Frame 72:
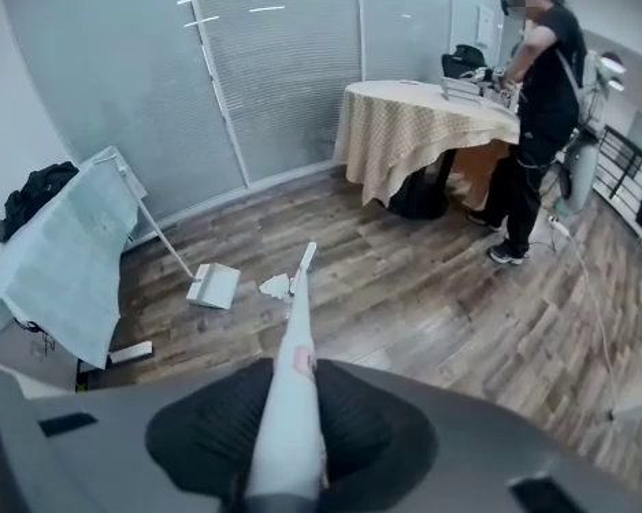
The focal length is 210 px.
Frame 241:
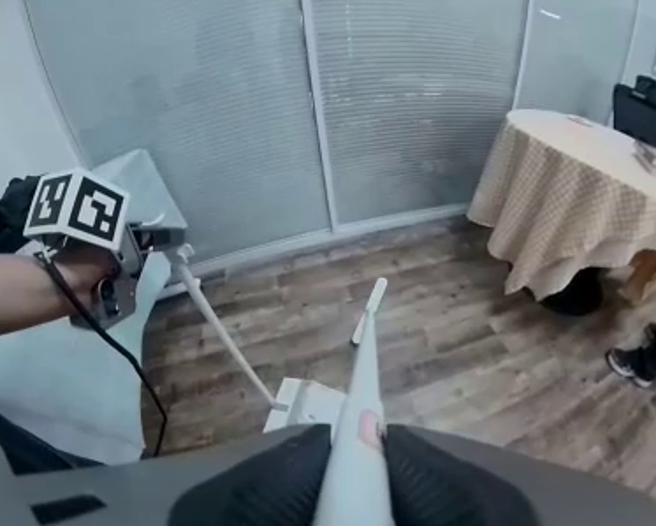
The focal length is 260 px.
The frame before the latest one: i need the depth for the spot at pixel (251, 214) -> Maybe 1.430 m.
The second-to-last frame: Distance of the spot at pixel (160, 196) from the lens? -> The camera is 1.253 m from the spot at pixel (160, 196).
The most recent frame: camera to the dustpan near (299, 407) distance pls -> Roughly 0.853 m.
